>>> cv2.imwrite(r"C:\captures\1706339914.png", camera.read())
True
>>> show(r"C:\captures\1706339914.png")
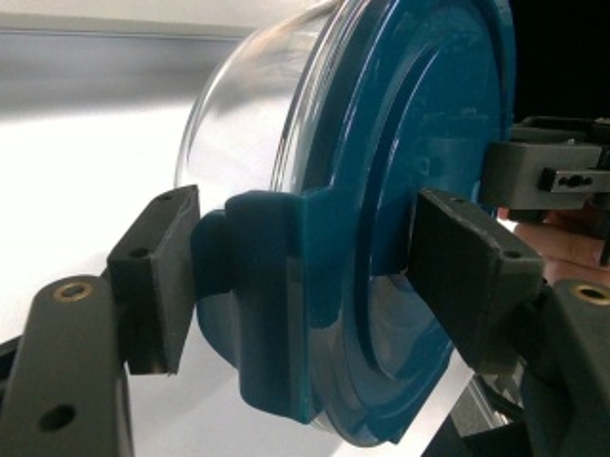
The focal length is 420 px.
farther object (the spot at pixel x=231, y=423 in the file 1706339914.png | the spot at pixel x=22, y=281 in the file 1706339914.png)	the spot at pixel x=231, y=423 in the file 1706339914.png
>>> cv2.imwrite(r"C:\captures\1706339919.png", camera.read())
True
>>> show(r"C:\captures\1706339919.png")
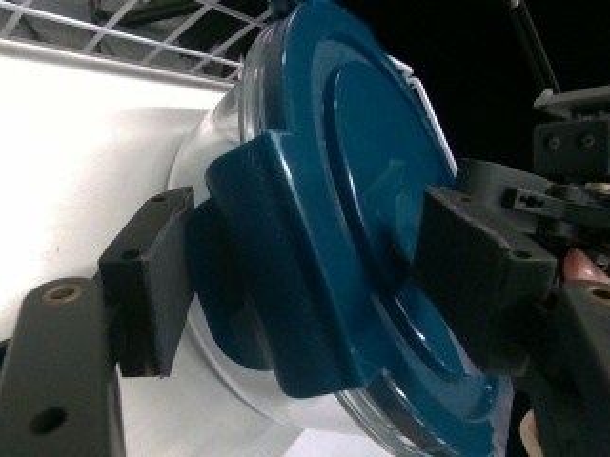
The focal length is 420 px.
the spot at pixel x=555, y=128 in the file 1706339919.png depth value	24.9 cm
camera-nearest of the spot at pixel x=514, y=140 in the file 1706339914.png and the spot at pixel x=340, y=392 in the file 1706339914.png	the spot at pixel x=340, y=392 in the file 1706339914.png
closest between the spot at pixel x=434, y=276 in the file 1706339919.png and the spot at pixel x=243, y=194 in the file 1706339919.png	the spot at pixel x=243, y=194 in the file 1706339919.png
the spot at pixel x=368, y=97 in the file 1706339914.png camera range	8.9 cm
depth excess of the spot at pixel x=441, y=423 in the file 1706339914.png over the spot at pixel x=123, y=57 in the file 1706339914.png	4.8 cm
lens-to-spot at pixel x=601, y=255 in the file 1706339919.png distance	20.3 cm
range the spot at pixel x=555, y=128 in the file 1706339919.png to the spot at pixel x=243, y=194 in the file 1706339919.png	23.3 cm
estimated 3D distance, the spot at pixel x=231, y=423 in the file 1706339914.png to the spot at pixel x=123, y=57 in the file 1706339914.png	20.0 cm
